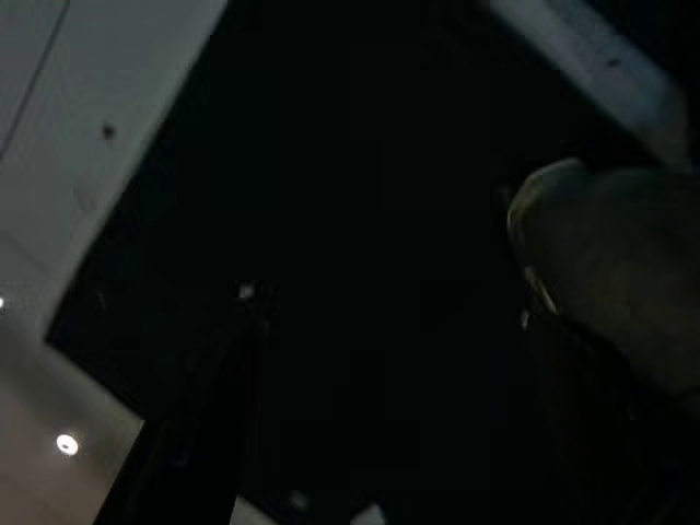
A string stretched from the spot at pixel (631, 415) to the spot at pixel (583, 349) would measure 1.7 centimeters.
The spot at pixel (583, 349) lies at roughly 8.7 centimeters from the camera.
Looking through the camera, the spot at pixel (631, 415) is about 7.2 centimeters away.
